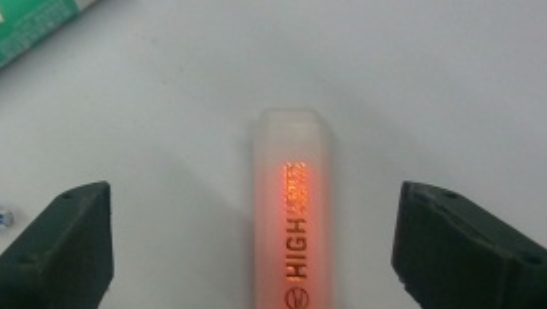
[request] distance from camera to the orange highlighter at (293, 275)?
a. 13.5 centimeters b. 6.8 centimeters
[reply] a.
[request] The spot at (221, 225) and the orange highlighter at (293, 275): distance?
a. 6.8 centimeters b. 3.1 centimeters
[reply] b.
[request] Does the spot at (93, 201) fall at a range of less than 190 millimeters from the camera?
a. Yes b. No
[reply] a.
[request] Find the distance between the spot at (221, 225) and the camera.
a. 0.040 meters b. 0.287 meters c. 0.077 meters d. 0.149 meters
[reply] d.
